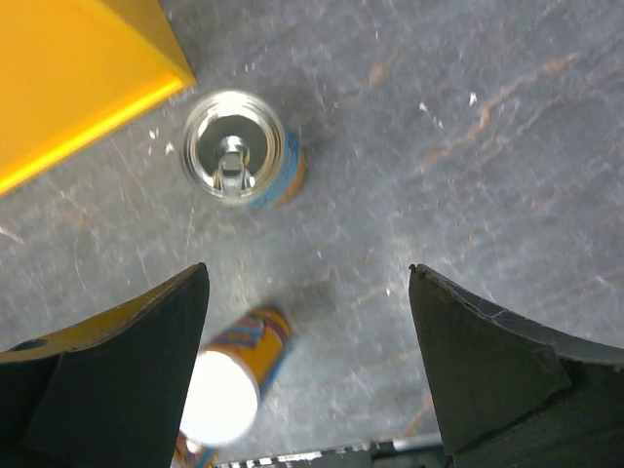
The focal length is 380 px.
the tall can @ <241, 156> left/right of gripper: Left
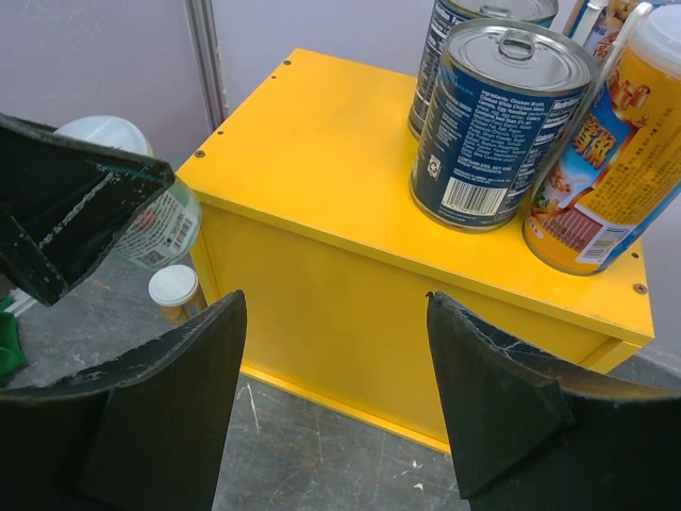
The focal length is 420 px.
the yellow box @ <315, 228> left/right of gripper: Left
